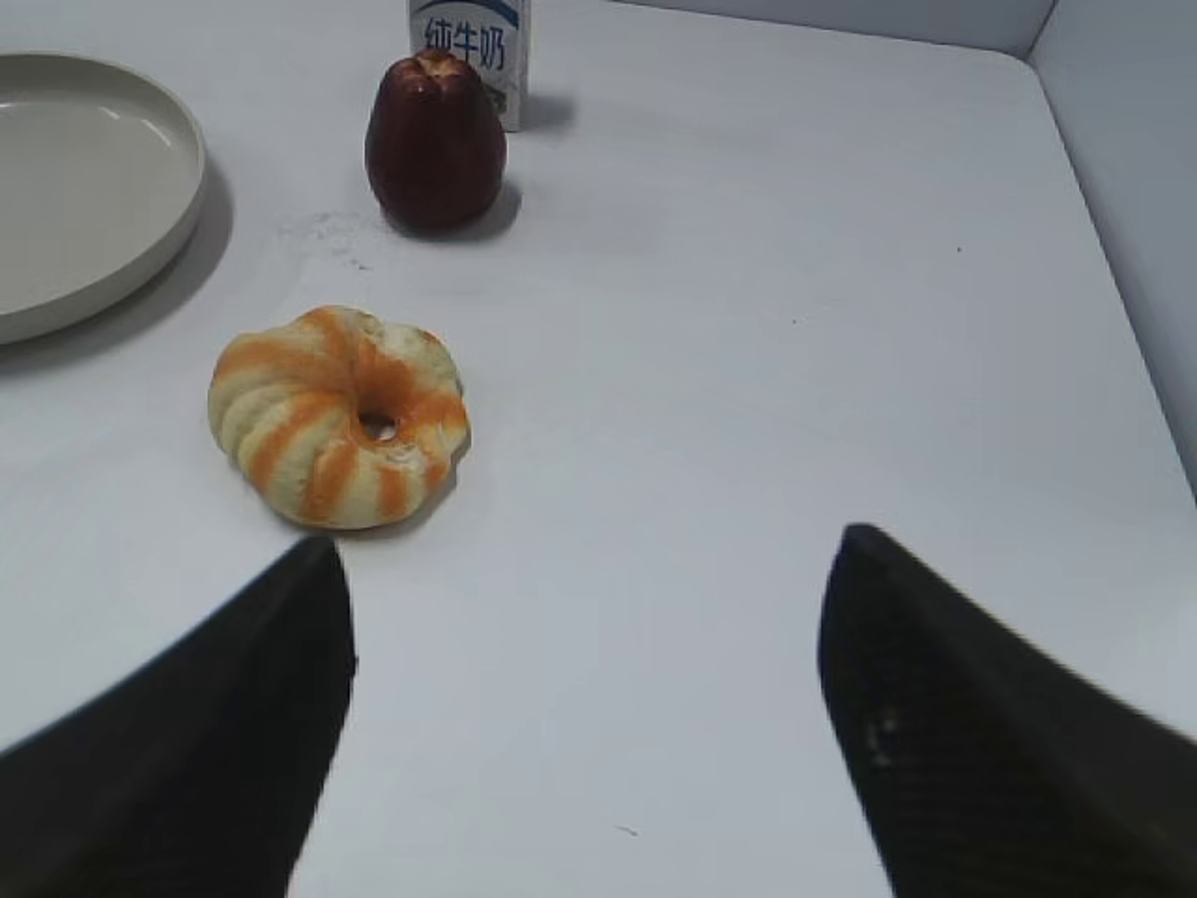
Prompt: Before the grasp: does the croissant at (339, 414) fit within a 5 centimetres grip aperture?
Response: No

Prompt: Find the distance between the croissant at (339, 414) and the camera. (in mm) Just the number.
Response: 375

